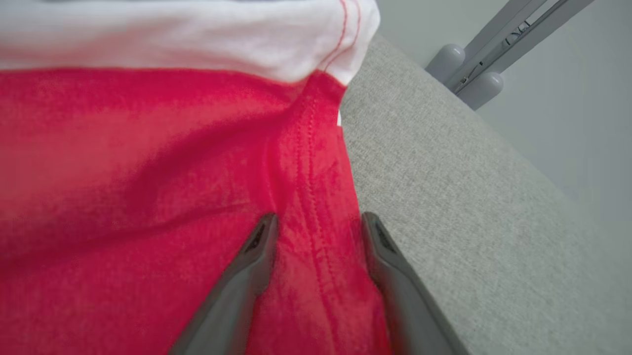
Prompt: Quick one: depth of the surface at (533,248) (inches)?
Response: 4.2

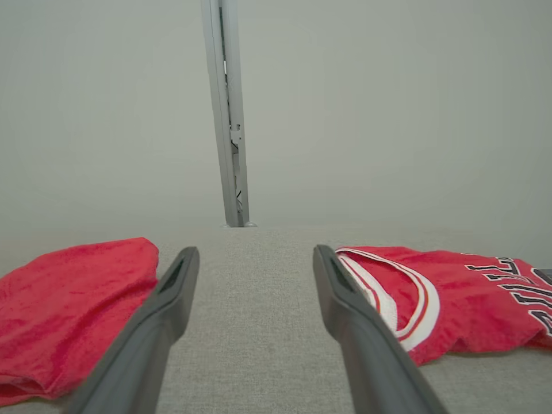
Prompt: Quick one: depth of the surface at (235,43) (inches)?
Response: 26.0

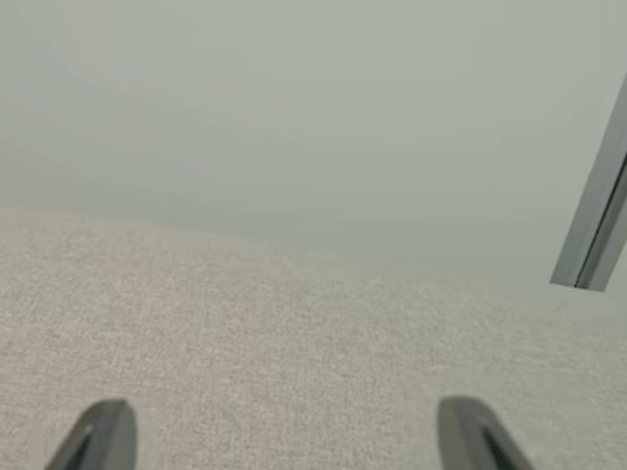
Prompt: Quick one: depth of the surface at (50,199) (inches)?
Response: 32.2

